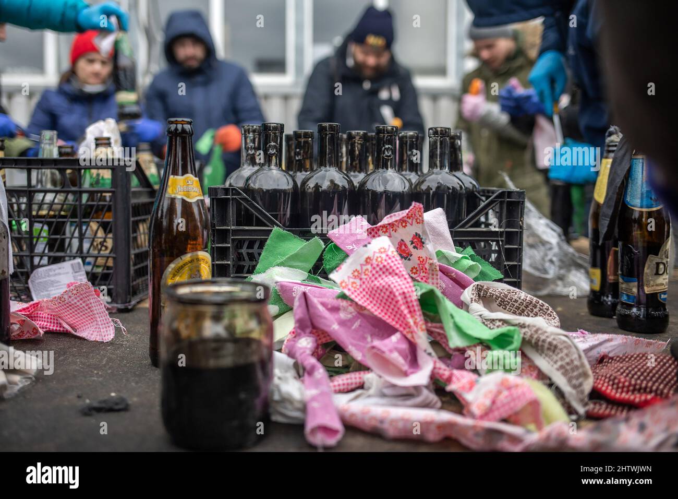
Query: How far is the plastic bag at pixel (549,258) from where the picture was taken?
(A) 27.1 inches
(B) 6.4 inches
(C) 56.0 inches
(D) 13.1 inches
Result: C
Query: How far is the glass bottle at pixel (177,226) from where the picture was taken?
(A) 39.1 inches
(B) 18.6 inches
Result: A
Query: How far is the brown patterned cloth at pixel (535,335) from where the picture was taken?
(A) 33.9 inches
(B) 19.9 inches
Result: A
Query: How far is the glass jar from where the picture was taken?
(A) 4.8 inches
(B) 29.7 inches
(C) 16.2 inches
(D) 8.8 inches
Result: B
